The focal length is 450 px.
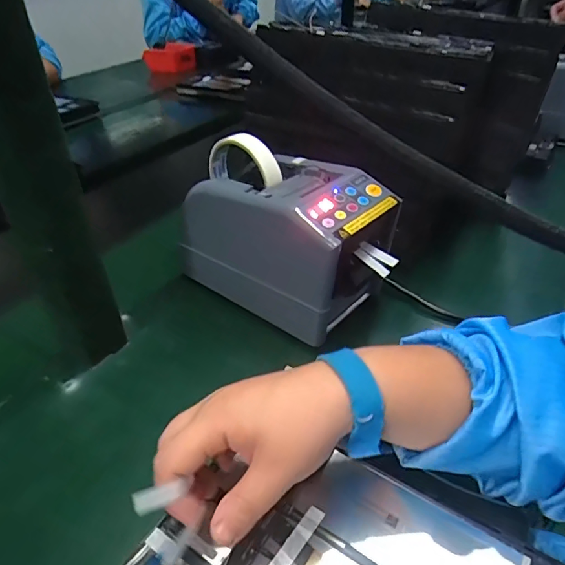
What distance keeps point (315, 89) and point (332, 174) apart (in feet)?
0.43

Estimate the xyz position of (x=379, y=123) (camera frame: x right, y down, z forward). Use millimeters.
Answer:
(103, -169, 479)

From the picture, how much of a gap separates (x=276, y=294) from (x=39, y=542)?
248 millimetres

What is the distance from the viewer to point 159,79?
1.46 metres

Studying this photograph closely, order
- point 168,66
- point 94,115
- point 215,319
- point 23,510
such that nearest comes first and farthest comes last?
point 23,510 < point 215,319 < point 94,115 < point 168,66

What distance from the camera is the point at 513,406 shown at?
0.847 feet

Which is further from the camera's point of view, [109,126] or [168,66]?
[109,126]

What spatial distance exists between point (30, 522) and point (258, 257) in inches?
10.08

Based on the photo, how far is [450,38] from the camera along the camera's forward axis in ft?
1.83

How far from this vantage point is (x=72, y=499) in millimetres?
312

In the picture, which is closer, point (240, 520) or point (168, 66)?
point (240, 520)

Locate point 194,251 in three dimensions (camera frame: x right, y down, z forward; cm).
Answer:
(-9.1, -3.3, 47.1)

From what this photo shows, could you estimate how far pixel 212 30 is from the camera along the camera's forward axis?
1.66m

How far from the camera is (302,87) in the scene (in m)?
0.50

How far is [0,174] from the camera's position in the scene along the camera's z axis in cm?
29.7

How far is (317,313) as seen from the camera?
0.39m

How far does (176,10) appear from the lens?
1.64m

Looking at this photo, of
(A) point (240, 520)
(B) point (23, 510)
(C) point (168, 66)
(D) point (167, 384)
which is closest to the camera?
(A) point (240, 520)

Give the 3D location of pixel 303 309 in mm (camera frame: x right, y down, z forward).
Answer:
(18, 24, 394)

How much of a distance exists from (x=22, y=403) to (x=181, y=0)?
1.77 metres

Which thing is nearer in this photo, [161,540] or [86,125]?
[161,540]

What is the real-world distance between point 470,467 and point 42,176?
0.34 m

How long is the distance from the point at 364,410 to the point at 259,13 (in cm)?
217.8
